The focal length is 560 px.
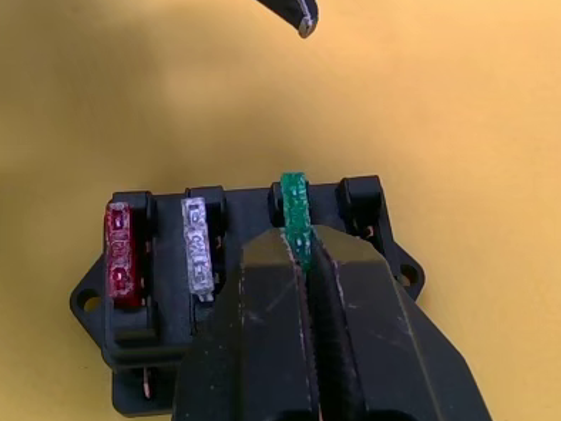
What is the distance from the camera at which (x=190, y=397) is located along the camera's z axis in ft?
0.204

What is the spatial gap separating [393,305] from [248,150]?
0.093 metres

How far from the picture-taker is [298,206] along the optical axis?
11.0 cm

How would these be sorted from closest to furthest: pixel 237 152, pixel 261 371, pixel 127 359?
1. pixel 261 371
2. pixel 127 359
3. pixel 237 152

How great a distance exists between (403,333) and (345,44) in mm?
124

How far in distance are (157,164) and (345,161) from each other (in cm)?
5.2

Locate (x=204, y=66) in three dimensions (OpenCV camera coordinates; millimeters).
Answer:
(-23, -44, 167)

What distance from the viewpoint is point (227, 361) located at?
0.066 meters

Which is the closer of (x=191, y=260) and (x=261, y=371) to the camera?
(x=261, y=371)

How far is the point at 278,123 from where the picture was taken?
16.1 centimetres

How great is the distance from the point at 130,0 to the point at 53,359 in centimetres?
11.2

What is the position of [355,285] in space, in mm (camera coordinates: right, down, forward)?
(10, 10, 74)

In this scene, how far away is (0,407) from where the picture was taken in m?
0.124

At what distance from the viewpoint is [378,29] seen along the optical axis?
176 millimetres

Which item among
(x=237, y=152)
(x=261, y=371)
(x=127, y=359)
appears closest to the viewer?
(x=261, y=371)

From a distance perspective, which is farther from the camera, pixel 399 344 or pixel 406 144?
pixel 406 144

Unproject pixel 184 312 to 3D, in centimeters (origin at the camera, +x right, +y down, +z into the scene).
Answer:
(-2.1, 2.2, 12.2)

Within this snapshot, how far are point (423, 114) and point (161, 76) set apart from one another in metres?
0.078

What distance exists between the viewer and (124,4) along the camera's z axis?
0.173m

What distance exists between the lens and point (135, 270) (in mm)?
118

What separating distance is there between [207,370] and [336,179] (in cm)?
9.5

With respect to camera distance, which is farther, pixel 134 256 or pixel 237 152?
pixel 237 152

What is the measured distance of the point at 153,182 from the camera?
151 millimetres
